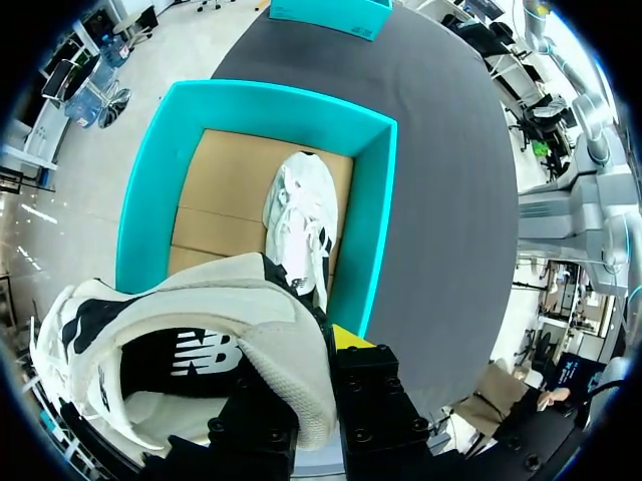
[request] Distance, the spot at (x=390, y=380) to the spot at (x=398, y=303)? Report lengths in centimetres.
[reply] 34.7 centimeters.
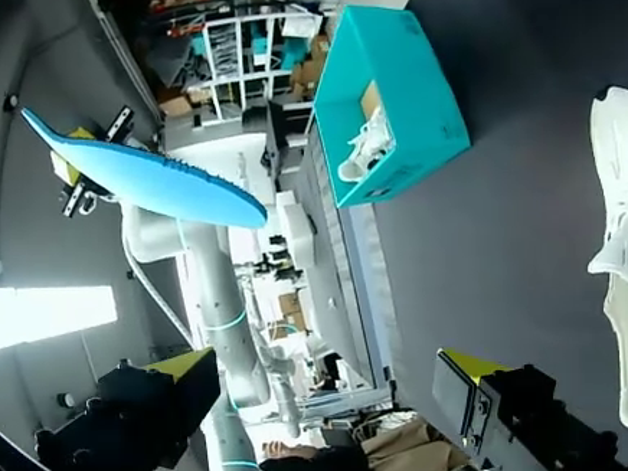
[request] Distance, the spot at (x=92, y=257) to the spot at (x=346, y=247)? Report lengths in centimetres.
[reply] 353.6 centimeters.
